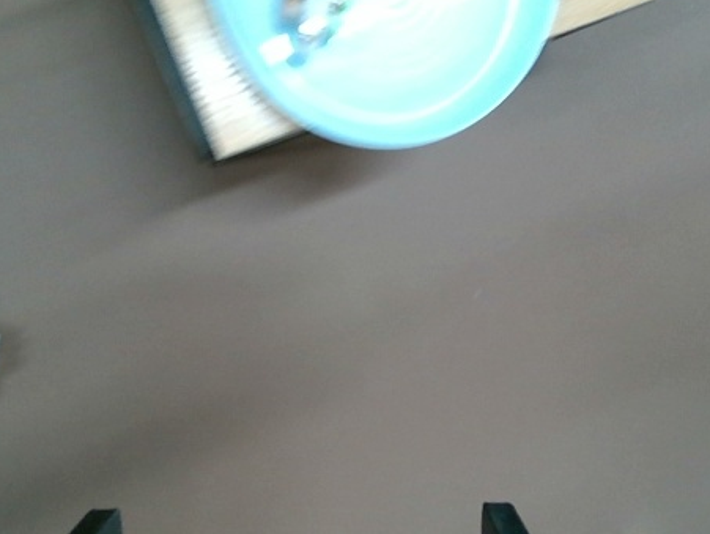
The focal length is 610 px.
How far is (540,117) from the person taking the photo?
21.11 inches

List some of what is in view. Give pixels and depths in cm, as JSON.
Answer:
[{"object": "plate", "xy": [419, 46], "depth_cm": 33.5}]

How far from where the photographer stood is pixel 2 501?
0.488m

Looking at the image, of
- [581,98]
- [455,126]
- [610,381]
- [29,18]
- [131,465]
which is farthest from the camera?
[610,381]

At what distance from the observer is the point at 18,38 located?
0.440 metres

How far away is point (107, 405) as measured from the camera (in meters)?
0.494

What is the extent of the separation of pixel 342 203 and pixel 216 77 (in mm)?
207

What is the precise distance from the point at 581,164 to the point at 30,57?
0.457 metres

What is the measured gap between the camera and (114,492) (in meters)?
0.507

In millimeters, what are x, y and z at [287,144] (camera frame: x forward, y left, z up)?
(492, 54, 98)

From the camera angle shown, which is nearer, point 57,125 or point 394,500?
point 57,125

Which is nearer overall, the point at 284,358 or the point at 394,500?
the point at 284,358

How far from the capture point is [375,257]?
52.3 cm

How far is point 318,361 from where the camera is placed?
0.527 meters

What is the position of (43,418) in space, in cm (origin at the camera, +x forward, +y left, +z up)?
(48.5, 25.4, -12.3)

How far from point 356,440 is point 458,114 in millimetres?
325

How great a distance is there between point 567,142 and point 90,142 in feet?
1.304

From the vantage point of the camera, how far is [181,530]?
52.6 centimetres
